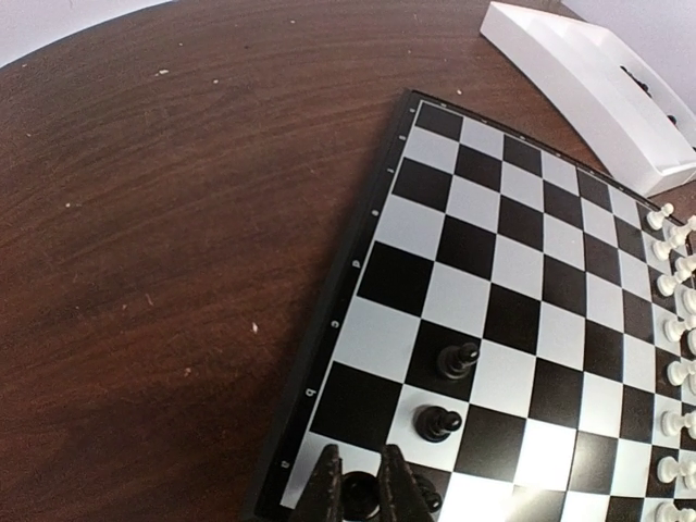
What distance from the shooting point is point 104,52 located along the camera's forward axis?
0.844ft

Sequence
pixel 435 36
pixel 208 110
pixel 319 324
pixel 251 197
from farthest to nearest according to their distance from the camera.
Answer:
pixel 435 36
pixel 208 110
pixel 251 197
pixel 319 324

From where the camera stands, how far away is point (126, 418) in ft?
0.454

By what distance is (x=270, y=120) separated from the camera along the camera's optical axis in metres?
0.232

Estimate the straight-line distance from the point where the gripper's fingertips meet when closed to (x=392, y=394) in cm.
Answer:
5.7

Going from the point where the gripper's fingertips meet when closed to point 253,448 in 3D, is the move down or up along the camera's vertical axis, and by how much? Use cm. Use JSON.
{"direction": "down", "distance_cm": 2.5}

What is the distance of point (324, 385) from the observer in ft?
0.478

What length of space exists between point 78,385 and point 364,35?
1.182 feet

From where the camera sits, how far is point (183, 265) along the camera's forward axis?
0.579 ft

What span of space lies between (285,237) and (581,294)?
0.171 meters

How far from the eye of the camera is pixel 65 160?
0.642ft

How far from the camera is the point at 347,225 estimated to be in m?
0.201

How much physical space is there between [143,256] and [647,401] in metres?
0.300

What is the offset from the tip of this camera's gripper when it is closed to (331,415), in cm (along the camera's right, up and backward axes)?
(-1.2, -0.6, -4.7)

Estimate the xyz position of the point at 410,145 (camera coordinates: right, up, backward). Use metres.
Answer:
(0.033, 0.078, -0.215)

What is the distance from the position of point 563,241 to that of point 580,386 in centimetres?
8.9

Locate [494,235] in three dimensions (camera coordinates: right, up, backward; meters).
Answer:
(0.076, 0.020, -0.193)

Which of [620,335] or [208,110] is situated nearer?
[620,335]

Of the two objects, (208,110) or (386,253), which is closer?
(386,253)

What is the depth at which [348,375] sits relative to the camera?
0.149 m

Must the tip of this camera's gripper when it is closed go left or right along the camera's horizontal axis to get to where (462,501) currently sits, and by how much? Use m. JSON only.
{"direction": "right", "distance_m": 0.043}

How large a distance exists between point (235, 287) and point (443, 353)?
0.342 feet

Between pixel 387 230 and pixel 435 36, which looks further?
pixel 435 36

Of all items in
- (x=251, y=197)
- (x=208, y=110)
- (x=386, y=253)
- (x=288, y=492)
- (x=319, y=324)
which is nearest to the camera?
(x=288, y=492)

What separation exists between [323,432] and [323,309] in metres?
0.053

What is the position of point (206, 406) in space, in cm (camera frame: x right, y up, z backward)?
(-6.8, -6.1, -14.8)

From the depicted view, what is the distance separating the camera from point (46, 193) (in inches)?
7.19
